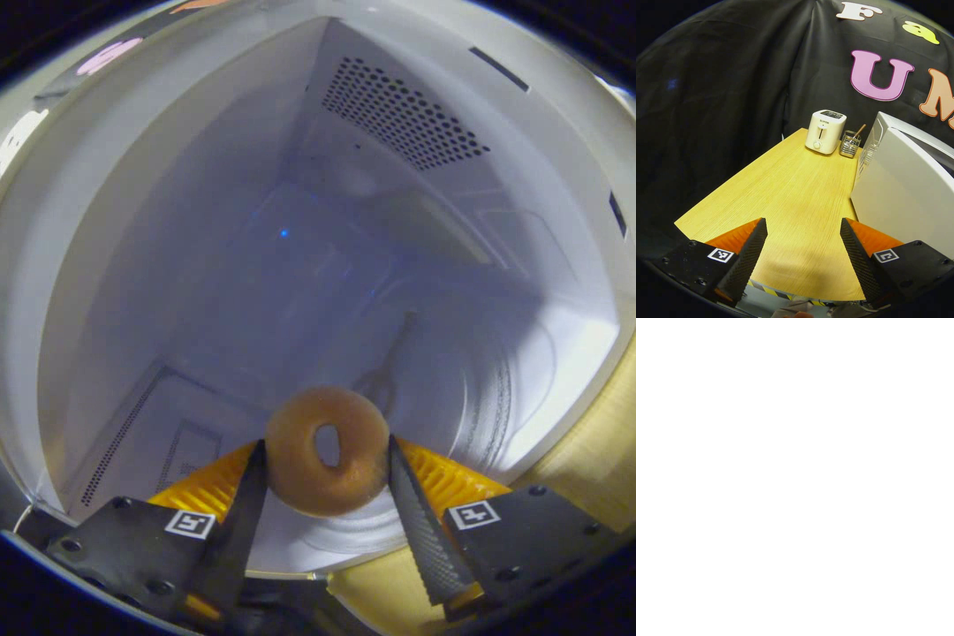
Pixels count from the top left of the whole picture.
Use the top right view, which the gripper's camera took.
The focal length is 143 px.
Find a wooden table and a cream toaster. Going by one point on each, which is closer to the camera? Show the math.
Wooden table: at (792, 197), depth ~ 35.7 cm
Cream toaster: at (826, 131), depth ~ 52.6 cm
Comparison: 35.7 < 52.6
Closer: wooden table
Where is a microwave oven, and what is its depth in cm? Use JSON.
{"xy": [912, 192], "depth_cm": 17.2}
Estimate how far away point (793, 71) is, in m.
0.65
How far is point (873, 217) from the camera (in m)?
0.26
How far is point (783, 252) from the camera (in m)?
0.22
